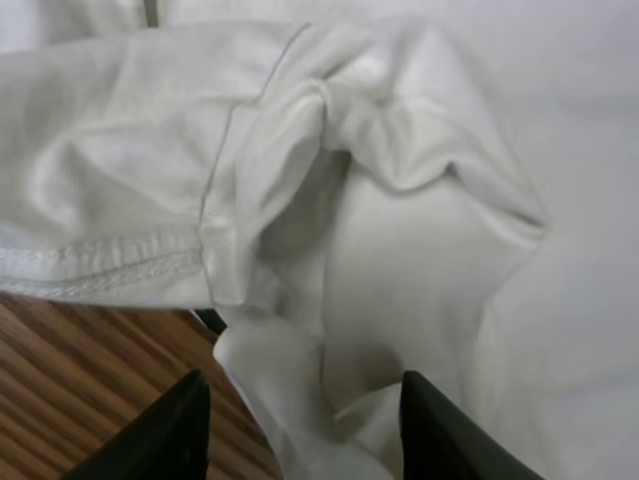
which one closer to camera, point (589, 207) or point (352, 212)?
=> Point (352, 212).
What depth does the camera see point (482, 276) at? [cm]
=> 14.8 cm.
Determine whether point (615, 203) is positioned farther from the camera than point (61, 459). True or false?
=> True.
